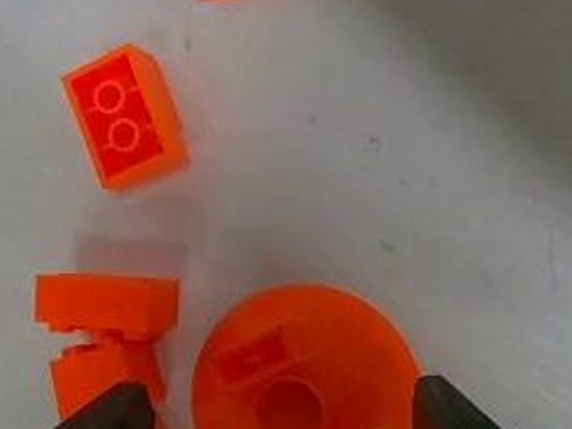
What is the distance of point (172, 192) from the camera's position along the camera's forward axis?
18.2cm

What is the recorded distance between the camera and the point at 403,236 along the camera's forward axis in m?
0.17

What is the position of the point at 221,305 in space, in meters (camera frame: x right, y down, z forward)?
(-0.013, 0.019, 0.178)

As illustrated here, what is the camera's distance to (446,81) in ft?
0.55

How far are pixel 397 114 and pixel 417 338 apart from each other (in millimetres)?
43

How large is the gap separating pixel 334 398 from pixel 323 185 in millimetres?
42

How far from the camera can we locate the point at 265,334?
0.525 ft

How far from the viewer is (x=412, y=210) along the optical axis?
0.17 meters

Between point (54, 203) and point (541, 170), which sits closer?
point (541, 170)

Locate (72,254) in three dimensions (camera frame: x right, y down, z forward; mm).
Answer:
(-45, 9, 187)

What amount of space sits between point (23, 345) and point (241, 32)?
0.08 metres

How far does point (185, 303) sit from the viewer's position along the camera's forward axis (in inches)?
7.07

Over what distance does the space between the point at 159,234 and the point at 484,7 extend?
7.8cm

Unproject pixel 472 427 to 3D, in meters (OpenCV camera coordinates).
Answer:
(0.024, 0.028, 0.113)

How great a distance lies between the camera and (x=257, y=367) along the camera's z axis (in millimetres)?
160

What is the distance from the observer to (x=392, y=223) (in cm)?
17.0

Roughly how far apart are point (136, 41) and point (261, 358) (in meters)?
0.07

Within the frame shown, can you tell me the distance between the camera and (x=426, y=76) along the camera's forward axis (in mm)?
170

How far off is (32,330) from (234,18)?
7.8 cm

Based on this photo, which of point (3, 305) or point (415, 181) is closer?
point (415, 181)

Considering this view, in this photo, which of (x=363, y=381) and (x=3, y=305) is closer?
(x=363, y=381)
